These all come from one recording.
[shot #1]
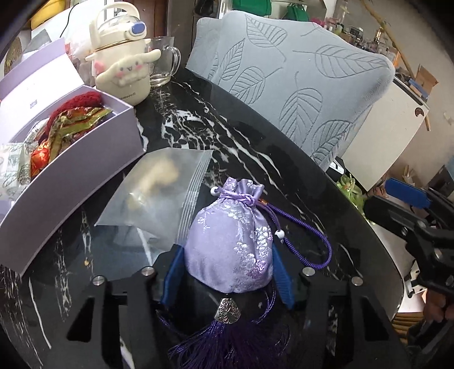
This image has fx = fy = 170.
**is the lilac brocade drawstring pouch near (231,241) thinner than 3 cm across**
No.

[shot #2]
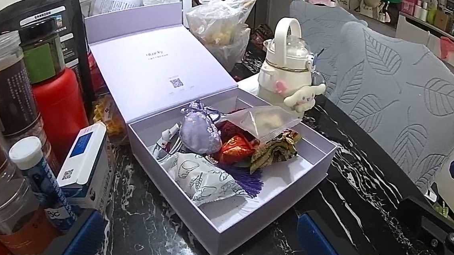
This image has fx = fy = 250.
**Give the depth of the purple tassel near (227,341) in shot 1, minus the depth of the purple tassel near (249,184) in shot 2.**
-24.0 cm.

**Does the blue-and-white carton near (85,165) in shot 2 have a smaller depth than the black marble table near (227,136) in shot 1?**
No.

